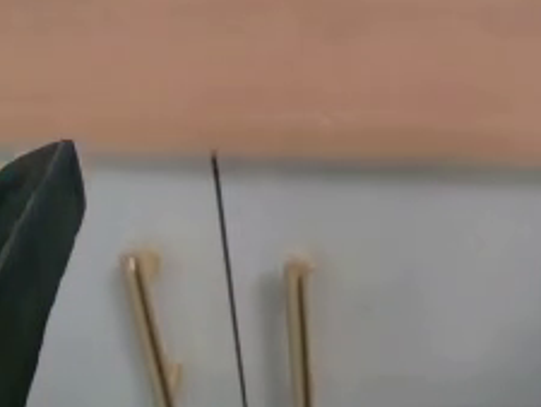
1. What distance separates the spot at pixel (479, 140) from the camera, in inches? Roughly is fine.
about 13 in
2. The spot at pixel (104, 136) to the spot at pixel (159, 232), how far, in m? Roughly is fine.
about 0.07 m
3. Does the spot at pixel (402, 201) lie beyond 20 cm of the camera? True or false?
true
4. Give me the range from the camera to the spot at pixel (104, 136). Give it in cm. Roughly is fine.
about 35 cm
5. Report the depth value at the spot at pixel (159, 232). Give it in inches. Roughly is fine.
about 16 in
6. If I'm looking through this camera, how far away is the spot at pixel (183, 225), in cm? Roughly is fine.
about 40 cm
